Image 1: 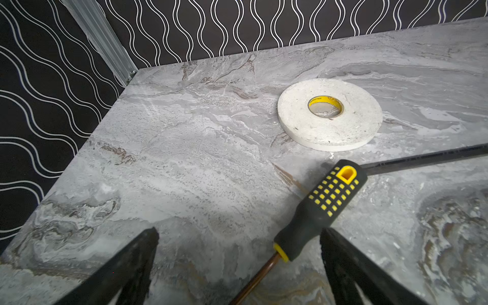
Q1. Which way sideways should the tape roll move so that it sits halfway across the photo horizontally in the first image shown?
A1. left

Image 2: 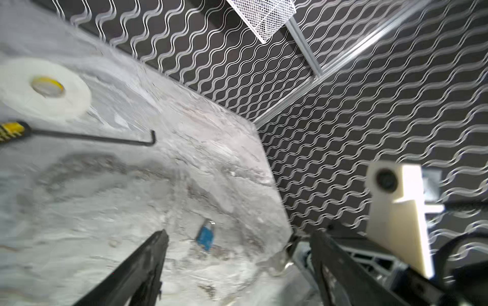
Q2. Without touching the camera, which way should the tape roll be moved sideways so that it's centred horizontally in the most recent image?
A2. right

